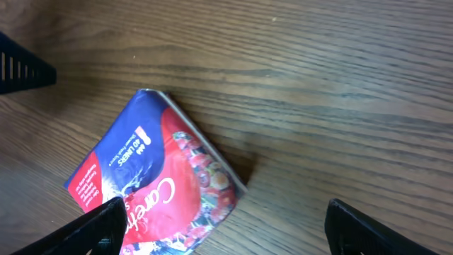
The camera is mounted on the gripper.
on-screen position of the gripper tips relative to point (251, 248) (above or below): Above.
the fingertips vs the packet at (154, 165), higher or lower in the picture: Lower.
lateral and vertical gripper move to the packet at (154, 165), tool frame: Left: 5.3 cm / down: 2.7 cm.
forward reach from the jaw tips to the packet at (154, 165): 7.3 cm.
